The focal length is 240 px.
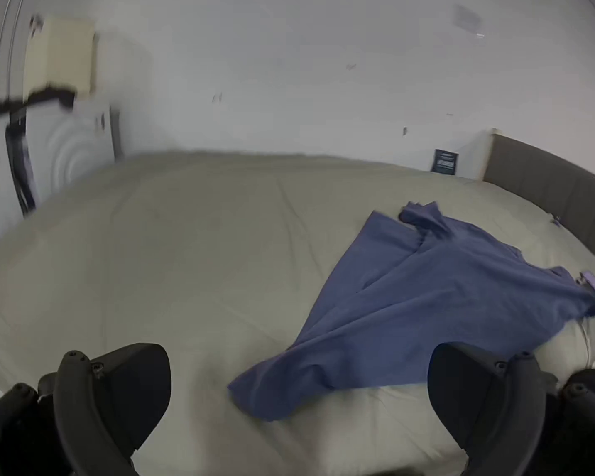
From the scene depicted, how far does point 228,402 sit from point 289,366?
0.070 metres

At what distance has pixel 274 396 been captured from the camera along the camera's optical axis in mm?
185

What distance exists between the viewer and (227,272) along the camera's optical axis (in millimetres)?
332

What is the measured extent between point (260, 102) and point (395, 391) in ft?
3.859

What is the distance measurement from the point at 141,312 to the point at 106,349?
0.068 m

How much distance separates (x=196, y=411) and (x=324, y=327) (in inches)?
6.46

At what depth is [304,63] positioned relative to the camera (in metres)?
0.908

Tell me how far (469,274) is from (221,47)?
1.282 metres

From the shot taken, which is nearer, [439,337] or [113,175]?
[439,337]

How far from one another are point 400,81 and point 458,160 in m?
0.601

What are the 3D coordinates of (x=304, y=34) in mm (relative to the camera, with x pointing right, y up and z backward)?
(32, 945, -829)

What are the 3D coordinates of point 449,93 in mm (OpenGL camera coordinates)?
(835, 789, -952)

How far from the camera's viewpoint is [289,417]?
0.579 ft

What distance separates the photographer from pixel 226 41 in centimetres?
82.9

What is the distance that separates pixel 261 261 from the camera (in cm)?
36.0

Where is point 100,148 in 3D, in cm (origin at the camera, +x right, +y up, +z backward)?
(-97.9, 43.3, -84.7)

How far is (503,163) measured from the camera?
36.41 inches

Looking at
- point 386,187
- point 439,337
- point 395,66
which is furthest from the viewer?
point 395,66

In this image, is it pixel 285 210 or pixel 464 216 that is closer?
pixel 285 210

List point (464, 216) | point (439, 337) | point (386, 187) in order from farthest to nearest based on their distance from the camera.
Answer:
point (386, 187) > point (464, 216) > point (439, 337)

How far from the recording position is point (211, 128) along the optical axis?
105.8 cm

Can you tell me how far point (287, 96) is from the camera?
99.4 cm

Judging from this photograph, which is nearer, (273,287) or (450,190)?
(273,287)
